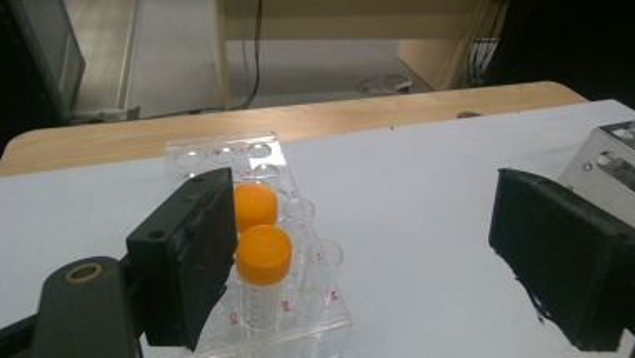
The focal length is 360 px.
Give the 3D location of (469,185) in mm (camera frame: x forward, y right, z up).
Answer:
(360, 153, -7)

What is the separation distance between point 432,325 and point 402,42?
7.426 ft

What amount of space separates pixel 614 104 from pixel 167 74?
1858mm

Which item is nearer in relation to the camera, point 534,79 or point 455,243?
point 455,243

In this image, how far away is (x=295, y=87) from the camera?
6.171 feet

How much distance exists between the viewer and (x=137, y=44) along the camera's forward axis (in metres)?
2.103

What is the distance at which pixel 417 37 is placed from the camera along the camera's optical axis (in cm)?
164.3

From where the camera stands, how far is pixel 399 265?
0.279 metres

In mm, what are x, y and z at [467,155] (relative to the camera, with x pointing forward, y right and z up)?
(399, 167, 26)

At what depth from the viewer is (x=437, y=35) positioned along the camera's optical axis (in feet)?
5.440

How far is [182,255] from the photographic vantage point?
6.9 centimetres

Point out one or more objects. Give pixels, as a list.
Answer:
- clear plastic rack (265, 342)

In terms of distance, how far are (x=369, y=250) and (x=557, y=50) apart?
1.317m

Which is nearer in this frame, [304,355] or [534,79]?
[304,355]

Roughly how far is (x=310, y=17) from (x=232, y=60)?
20.32 inches

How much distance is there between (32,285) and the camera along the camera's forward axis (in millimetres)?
240

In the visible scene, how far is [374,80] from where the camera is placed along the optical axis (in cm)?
203.9

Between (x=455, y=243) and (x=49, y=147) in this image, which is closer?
(x=455, y=243)
